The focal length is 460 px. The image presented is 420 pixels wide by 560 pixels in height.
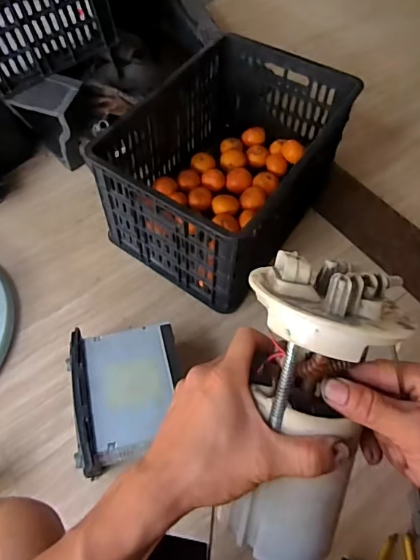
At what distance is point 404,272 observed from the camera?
1.014 metres

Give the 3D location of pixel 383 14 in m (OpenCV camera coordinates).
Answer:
(0.758, -1.160, 1.906)

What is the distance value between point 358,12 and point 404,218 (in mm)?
1433

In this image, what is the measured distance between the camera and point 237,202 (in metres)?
1.018

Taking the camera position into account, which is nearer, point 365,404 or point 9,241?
point 365,404

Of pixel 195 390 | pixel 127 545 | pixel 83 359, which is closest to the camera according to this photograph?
pixel 127 545

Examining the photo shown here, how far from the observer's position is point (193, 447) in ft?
1.129

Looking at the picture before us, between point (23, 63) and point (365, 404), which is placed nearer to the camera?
point (365, 404)

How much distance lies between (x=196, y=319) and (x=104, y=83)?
1.784ft

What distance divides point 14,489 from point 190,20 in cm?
120.7

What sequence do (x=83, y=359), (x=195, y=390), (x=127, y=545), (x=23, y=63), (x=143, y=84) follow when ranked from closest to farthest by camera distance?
(x=127, y=545), (x=195, y=390), (x=83, y=359), (x=23, y=63), (x=143, y=84)

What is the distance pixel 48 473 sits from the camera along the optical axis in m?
0.788

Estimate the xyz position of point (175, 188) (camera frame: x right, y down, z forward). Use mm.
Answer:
(-79, -210, 1014)

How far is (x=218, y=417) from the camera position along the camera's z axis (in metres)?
0.352

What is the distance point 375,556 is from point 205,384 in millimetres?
568

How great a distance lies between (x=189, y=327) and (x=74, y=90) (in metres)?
0.539

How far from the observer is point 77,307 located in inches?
36.57

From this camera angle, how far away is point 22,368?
871 millimetres

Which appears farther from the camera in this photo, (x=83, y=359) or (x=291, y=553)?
(x=83, y=359)

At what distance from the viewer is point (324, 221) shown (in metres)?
1.077

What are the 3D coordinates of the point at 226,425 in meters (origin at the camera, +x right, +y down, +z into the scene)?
(0.009, 0.098, 0.350)

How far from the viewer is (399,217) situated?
3.503 feet

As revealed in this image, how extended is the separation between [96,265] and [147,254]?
11.4cm
